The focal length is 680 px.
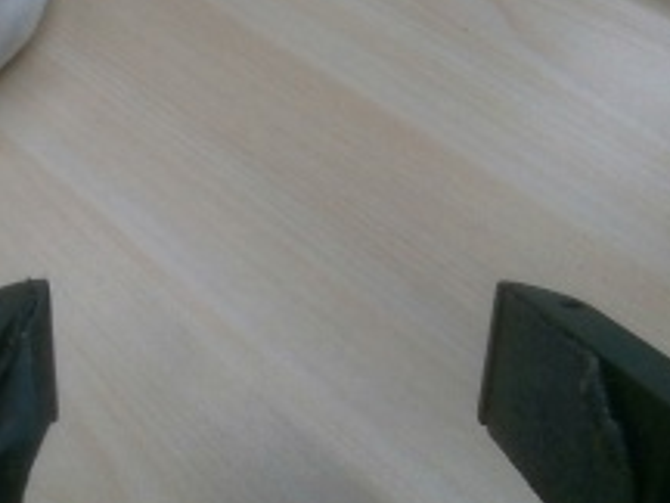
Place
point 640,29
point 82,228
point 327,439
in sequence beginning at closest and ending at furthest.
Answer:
point 327,439
point 82,228
point 640,29

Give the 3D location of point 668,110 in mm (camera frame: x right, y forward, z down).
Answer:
(92, 211, -39)

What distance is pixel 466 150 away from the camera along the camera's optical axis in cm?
19.4

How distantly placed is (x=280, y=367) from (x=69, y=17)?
13.6cm

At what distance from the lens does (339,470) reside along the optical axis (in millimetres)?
138

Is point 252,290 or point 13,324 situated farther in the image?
point 252,290

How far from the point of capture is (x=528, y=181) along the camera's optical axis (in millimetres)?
190

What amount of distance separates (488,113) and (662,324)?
7.2 centimetres

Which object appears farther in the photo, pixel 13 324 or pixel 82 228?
pixel 82 228

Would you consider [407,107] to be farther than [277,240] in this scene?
Yes

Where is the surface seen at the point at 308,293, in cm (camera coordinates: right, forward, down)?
(-0.7, 16.1, 1.0)

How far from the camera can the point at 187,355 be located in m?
0.147

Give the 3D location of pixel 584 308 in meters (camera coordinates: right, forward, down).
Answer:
(0.031, 0.094, 0.008)

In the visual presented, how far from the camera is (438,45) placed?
0.218m

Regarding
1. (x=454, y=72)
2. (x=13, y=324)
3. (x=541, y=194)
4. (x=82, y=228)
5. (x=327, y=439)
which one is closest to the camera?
(x=13, y=324)

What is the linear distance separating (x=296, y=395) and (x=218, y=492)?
27mm

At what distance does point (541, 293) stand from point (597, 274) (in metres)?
0.085

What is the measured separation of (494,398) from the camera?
10.2cm

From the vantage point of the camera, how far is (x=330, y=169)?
184 millimetres

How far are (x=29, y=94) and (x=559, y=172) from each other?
0.487 ft

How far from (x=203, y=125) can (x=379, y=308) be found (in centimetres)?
7.2

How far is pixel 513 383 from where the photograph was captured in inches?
3.83

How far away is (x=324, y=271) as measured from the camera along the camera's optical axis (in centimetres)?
16.5
